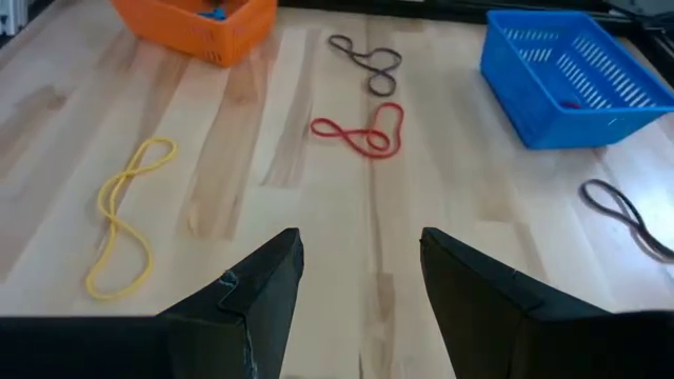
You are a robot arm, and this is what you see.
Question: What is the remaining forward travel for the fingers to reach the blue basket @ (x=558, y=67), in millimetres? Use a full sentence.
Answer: The fingertips would draw even with the blue basket @ (x=558, y=67) after a forward move of 307 mm.

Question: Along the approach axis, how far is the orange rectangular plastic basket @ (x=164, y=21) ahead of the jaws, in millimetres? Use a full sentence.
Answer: The along-axis distance from the fingertips to the orange rectangular plastic basket @ (x=164, y=21) works out to 268 mm.

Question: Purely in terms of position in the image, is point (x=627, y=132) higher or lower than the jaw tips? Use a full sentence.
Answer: Point (x=627, y=132) is higher in the image.

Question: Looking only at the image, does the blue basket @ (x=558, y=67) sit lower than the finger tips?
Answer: No.

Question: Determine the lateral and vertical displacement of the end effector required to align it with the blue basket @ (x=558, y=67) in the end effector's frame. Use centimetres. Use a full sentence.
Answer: Aligning the claw with the blue basket @ (x=558, y=67) in the gripper frame takes 23.9 cm right and 4.7 cm up.

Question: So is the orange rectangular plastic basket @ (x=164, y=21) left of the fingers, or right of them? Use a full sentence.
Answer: Relative to the gripper, the orange rectangular plastic basket @ (x=164, y=21) is on the left.

